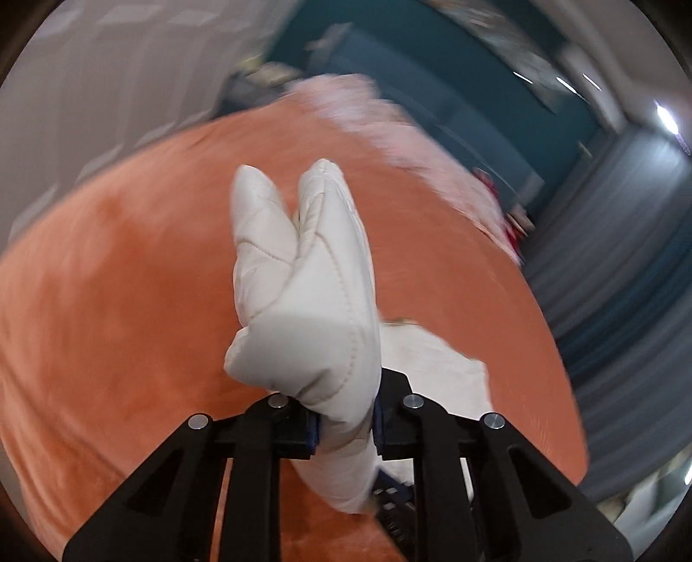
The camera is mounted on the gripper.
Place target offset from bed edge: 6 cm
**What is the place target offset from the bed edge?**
The place target offset is 6 cm from the bed edge.

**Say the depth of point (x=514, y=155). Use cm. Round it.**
162 cm

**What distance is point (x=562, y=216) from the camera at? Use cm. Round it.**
165 cm

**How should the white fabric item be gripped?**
Pinch a thick fold firmly and lift slowly.

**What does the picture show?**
A black gripper holds a bunched-up white stitched fabric item over a bed with an orange cover, with a blue wall and grey-blue curtains behind.

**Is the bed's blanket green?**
No, it's orange.

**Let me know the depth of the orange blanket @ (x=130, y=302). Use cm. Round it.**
24 cm

